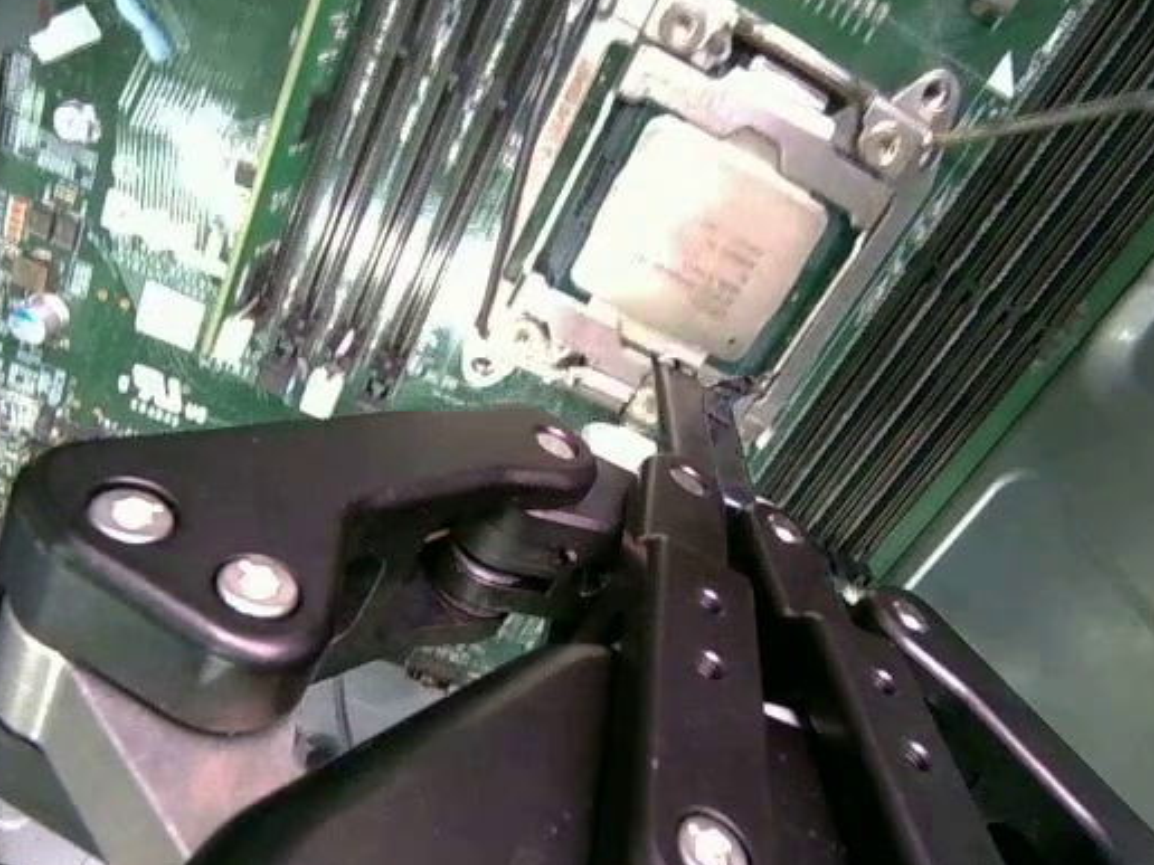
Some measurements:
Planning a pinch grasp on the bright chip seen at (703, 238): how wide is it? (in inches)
1.7 inches

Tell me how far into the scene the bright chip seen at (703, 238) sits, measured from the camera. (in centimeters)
18.0 centimeters

